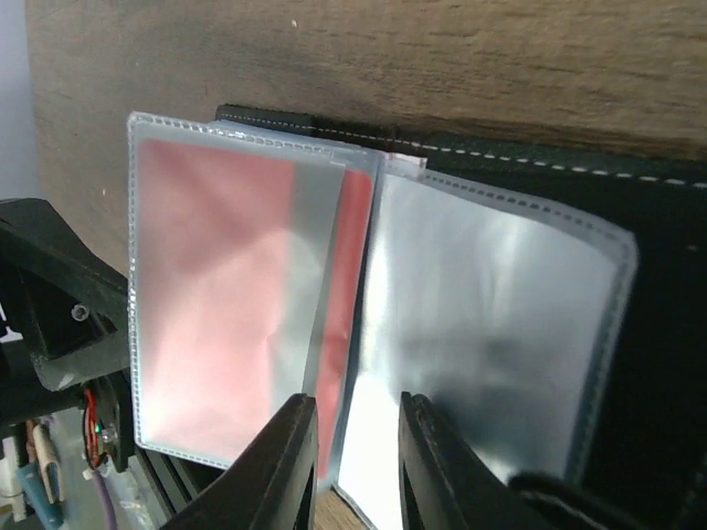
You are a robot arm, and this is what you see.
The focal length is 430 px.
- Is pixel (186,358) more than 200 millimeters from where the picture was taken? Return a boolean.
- false
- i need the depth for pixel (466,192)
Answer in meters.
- approx. 0.079 meters
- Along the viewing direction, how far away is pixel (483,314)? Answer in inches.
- approx. 2.9 inches
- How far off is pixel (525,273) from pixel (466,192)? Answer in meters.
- approx. 0.019 meters
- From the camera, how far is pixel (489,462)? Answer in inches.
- approx. 3.0 inches
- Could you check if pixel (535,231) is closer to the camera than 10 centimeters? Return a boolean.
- true
